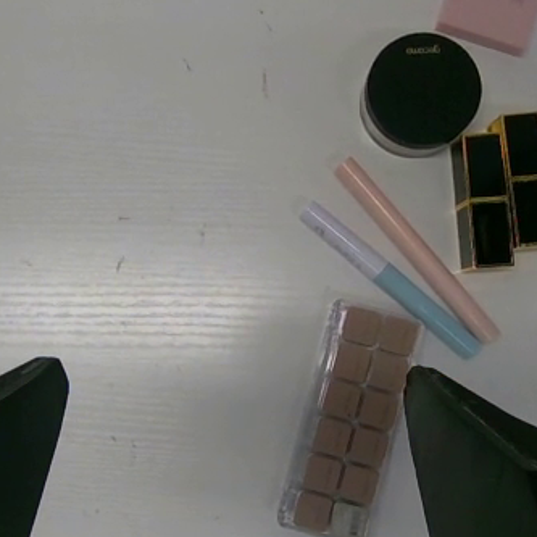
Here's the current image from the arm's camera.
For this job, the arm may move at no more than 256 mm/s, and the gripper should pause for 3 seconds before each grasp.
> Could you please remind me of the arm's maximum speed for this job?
The arm's maximum speed for this job is 256 mm/s.
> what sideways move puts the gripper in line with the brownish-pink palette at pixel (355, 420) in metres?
Right: 0.059 metres.
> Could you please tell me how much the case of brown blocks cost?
I'm sorry, but the photo can't show what the case of brown blocks cost.
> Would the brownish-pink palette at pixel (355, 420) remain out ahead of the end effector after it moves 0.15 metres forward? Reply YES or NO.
NO.
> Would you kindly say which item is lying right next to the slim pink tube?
The slim tube that is part pale lilac and part light blue is lying right next to the pink one.
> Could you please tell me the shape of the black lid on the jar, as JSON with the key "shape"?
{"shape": "round"}
